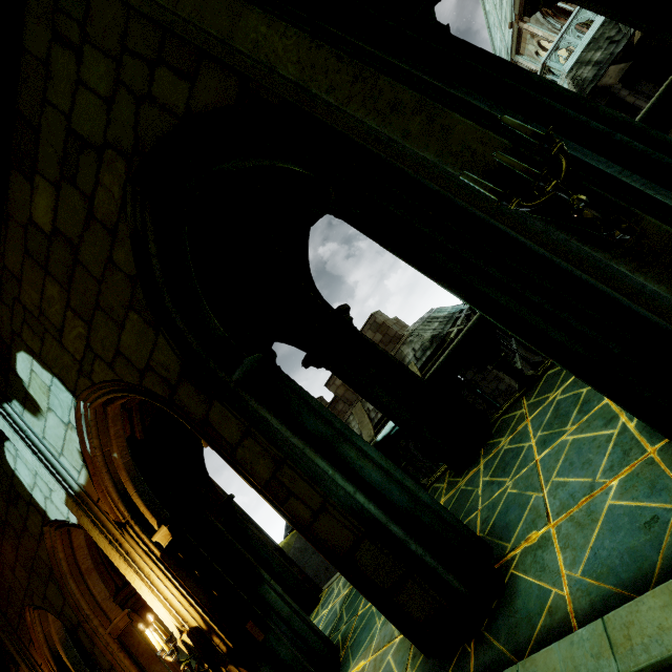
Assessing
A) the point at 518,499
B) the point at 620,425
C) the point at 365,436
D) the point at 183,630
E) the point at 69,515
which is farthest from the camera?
the point at 365,436

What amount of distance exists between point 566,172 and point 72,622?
30.4 feet

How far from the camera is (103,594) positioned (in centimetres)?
599

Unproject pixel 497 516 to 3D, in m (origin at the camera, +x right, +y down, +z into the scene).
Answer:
(1.72, 1.92, 3.59)

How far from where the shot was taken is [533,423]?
14.3ft

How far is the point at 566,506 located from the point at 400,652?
2.31 metres

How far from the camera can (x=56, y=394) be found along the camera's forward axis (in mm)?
4570

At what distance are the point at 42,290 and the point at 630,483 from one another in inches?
245

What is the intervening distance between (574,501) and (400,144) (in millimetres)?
3027

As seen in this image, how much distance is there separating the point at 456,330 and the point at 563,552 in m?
13.5

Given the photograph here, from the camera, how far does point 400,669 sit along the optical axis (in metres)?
3.24

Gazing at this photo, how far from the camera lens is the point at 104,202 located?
3.40 m

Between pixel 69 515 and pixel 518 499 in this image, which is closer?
pixel 518 499

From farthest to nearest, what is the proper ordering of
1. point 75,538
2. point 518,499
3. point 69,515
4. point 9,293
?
1. point 75,538
2. point 69,515
3. point 9,293
4. point 518,499

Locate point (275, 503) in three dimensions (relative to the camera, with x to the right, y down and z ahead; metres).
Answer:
(-0.60, 1.67, 3.35)

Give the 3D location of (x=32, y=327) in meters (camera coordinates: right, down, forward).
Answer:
(-4.05, -0.12, 4.48)

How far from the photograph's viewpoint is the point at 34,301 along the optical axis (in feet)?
14.2

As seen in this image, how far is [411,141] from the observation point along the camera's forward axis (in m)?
1.99

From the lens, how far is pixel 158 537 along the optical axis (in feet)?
14.9

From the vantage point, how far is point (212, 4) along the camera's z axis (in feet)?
7.64

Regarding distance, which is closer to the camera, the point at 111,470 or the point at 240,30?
the point at 240,30

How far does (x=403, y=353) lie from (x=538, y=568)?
13.5 m

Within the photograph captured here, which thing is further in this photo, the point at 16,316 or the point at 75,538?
the point at 75,538
